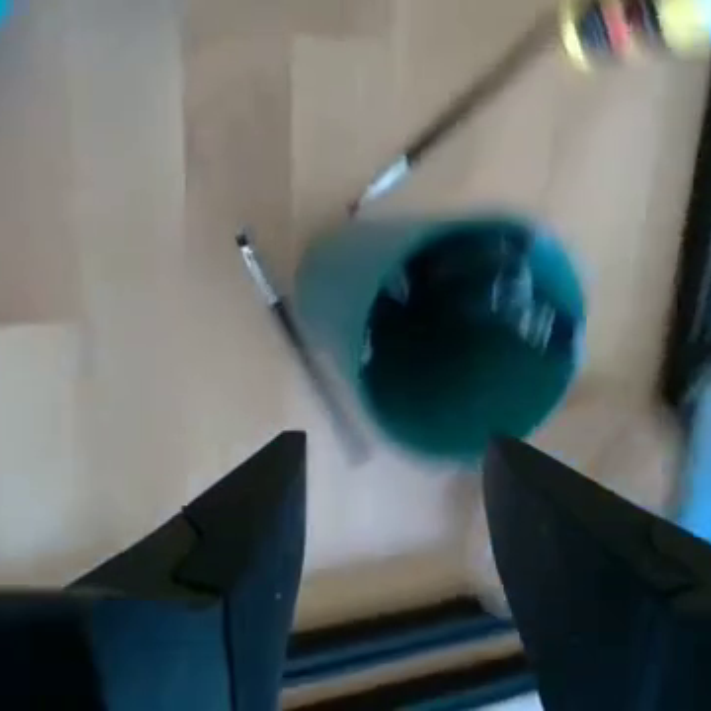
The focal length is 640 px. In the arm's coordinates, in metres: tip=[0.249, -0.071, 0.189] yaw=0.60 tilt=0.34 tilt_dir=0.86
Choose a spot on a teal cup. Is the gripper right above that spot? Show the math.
Teal cup: at (465, 338)
Spot straight below the gripper: (220, 276)
Error right in the picture ≈ 0.082 m
Error up in the picture ≈ -0.016 m
Picture right, in the arm's axes = (cos(yaw), sin(yaw)) = (cos(0.60), sin(0.60)) = (0.825, 0.565)
Picture up, in the arm's axes = (-sin(yaw), cos(yaw)) = (-0.565, 0.825)
Move = error right × picture right + error up × picture up = 0.082 × (0.825, 0.565) + (-0.016) × (-0.565, 0.825) = (0.077, 0.033) m
Goal = tip + move = (0.249, -0.071) + (0.077, 0.033) = (0.326, -0.038) m
Length of the move = √(0.077² + 0.033²) = 0.084 m
Lined up (within 0.02 m)? 0.084 ≥ 0.02, so no
